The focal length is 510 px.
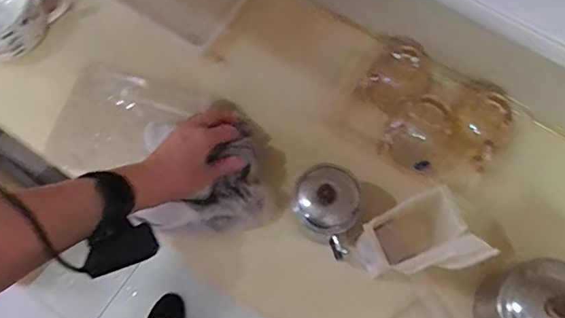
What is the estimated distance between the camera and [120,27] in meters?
0.764

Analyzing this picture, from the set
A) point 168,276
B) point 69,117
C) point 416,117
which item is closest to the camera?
point 416,117

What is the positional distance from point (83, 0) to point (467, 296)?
2.224ft

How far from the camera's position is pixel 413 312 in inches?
23.91

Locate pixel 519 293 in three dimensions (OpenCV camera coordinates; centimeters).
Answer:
(24.0, 13.6, 51.9)

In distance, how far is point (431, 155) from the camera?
2.044 ft

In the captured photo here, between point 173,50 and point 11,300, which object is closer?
point 173,50

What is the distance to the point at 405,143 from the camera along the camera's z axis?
0.618 metres

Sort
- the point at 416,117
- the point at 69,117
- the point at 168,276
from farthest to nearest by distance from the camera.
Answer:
the point at 168,276 → the point at 69,117 → the point at 416,117

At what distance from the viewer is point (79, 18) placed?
76.8 cm

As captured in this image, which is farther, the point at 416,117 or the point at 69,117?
the point at 69,117

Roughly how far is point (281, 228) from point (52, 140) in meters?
0.335

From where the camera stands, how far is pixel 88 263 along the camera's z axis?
0.464 meters

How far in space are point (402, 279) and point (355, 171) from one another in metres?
0.144

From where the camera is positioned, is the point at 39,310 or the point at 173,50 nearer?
the point at 173,50

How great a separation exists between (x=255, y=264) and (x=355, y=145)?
0.651 feet

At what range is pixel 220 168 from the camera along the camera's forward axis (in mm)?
592

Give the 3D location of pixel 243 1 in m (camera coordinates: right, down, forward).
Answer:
(-0.056, -0.223, 0.724)

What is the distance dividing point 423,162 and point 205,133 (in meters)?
0.265

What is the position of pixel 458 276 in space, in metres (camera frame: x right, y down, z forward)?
(0.210, 0.141, 0.613)

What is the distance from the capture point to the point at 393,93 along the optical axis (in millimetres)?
647

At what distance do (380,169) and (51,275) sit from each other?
1121 millimetres

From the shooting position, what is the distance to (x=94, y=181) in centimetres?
47.9
